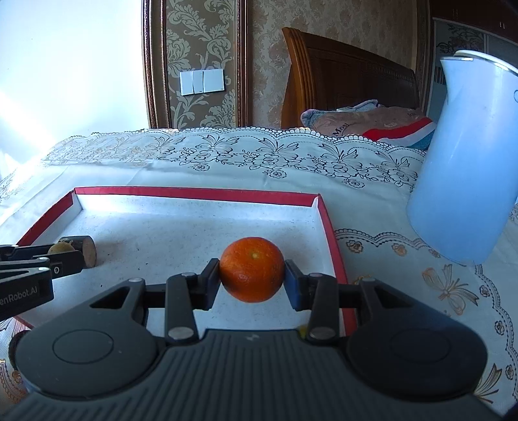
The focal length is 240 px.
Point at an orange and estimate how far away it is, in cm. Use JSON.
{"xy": [252, 269], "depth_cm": 12.2}
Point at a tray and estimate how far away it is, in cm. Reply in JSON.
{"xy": [194, 192], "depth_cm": 25.9}
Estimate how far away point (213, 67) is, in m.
0.80
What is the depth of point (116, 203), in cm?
26.8
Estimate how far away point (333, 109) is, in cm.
114.5
